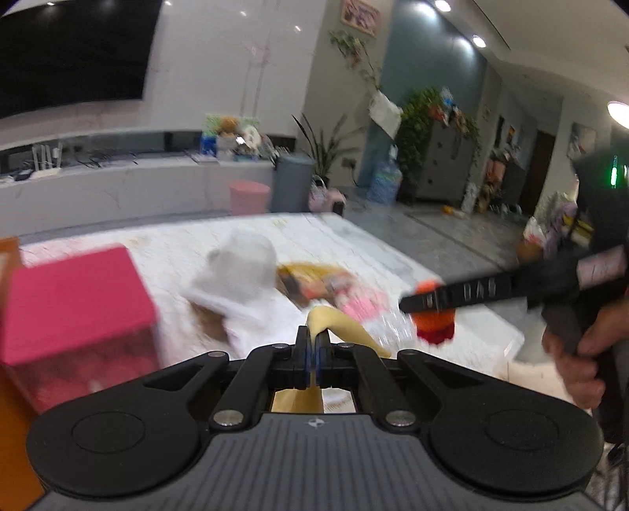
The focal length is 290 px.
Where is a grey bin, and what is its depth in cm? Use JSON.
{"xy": [293, 178], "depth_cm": 170.2}
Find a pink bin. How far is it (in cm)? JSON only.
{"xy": [250, 195], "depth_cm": 143.4}
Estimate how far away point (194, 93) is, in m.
1.479
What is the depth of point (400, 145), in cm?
258.0
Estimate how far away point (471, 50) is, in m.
2.625
